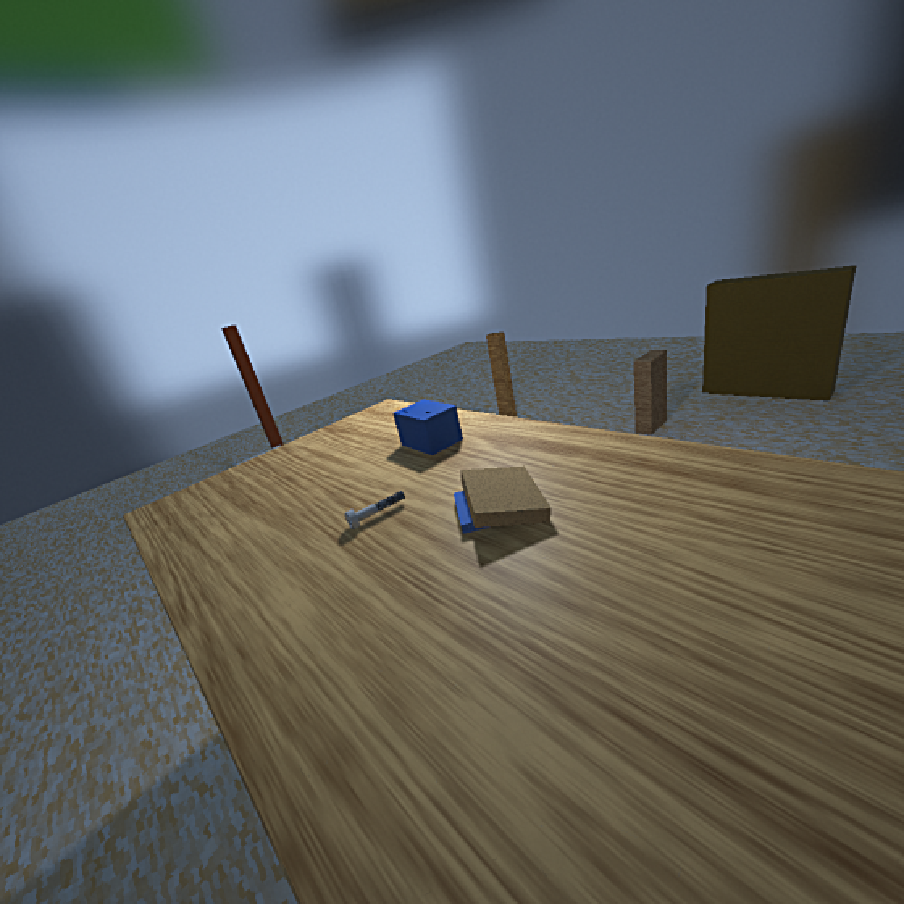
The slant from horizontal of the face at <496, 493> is 11°.
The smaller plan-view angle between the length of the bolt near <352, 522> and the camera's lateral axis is 34°.
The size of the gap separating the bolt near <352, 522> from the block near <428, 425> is 172 mm.
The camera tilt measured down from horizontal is 24°.
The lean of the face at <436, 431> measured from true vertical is 1°.
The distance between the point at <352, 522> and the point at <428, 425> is 276 mm.
